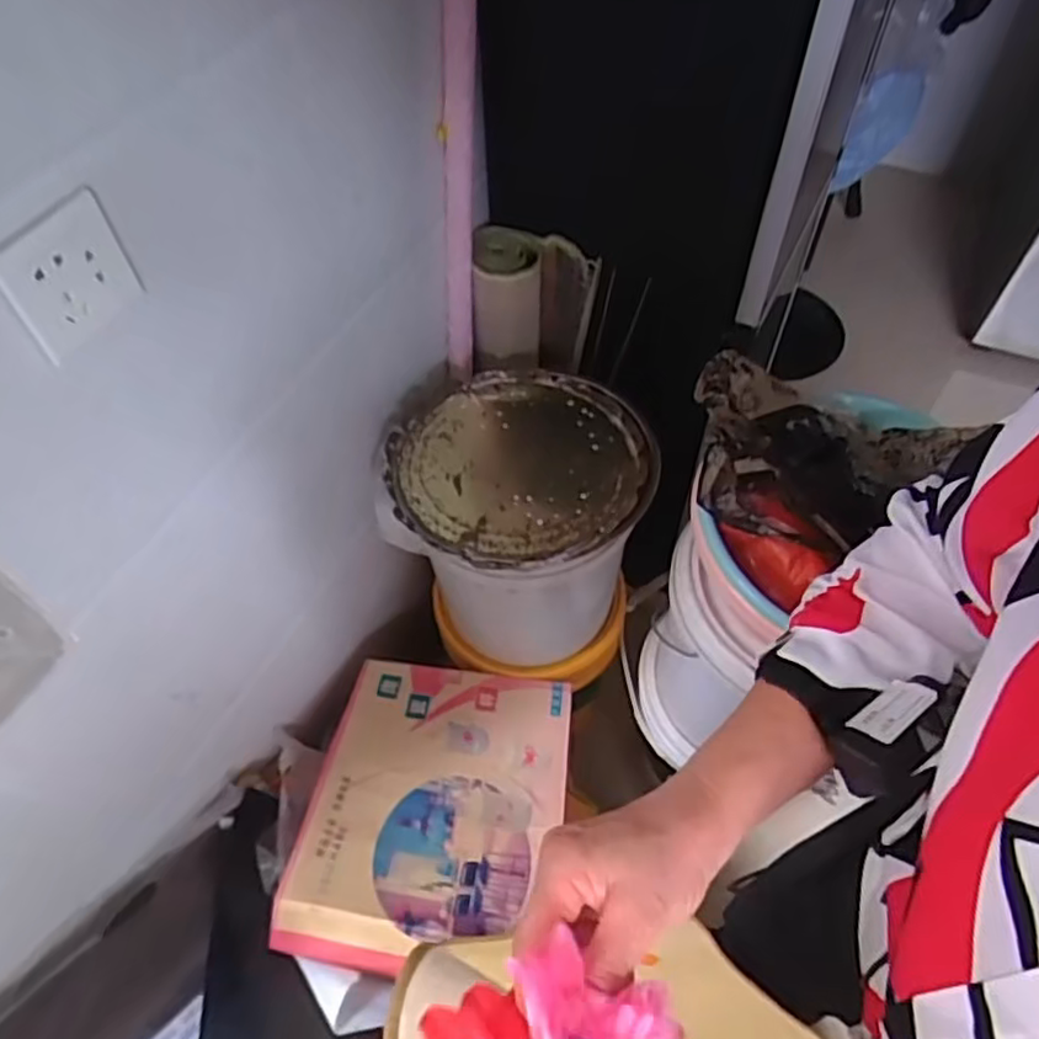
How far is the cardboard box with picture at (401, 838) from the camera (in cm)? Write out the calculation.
Edge pixels: (395, 663), (395, 977)
Physical span ≈ 40.2 cm
Span in pixels = 977 − 663 = 314 px
Focal length ≈ 770 px
Distance = focal length × physical span ÷ span in pixels = 770 × 40.2 ÷ 314 = 98.6 cm
